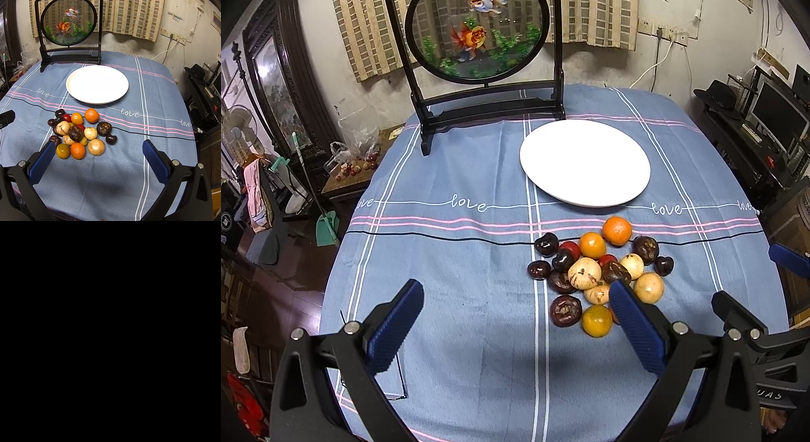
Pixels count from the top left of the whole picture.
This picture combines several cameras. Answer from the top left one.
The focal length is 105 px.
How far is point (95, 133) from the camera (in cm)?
28.2
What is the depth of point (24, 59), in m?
0.875
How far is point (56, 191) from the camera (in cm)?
19.5
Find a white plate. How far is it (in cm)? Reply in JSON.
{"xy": [97, 85], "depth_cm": 43.4}
